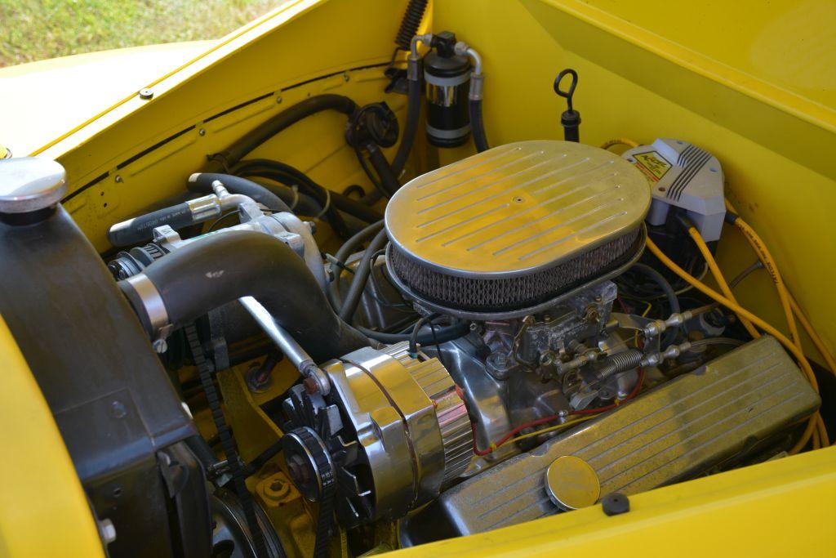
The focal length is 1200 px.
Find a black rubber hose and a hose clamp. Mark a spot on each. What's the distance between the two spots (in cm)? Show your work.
Black rubber hose: at (252, 278), depth ≈ 112.9 cm
Hose clamp: at (152, 310), depth ≈ 106.6 cm
Offset across the image ≈ 8.5 cm
Depth offset = 112.9 - 106.6 = 6.3 cm
Distance = √(offset across the image² + depth offset²) = √(8.5² + 6.3²) = 10.6 cm
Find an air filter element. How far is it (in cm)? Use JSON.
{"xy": [514, 229], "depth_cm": 123.6}
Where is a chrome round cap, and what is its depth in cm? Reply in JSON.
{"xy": [571, 483], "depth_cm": 119.7}
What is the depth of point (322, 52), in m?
1.691
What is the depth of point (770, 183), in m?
1.406
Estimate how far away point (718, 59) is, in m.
1.418
